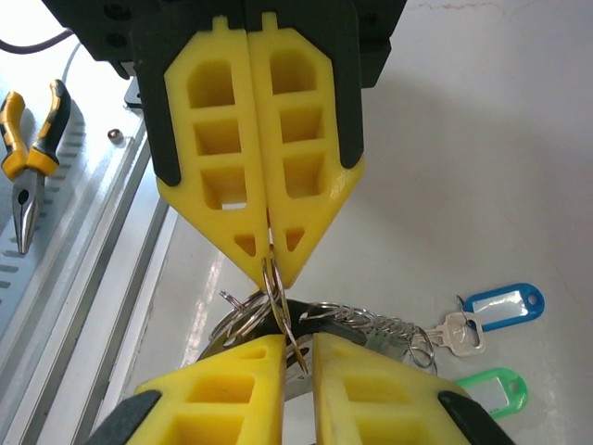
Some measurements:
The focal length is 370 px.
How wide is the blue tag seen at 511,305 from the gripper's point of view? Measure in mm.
About 21 millimetres, judging by the image.

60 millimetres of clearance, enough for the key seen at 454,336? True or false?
true

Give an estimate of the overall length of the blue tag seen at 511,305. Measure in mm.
Approximately 41 millimetres.

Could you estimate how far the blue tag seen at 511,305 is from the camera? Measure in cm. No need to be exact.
The camera is 21 centimetres from the blue tag seen at 511,305.

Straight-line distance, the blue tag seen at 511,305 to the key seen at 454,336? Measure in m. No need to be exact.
approx 0.04 metres

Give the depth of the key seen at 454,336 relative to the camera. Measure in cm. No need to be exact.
Its depth is about 21 centimetres.

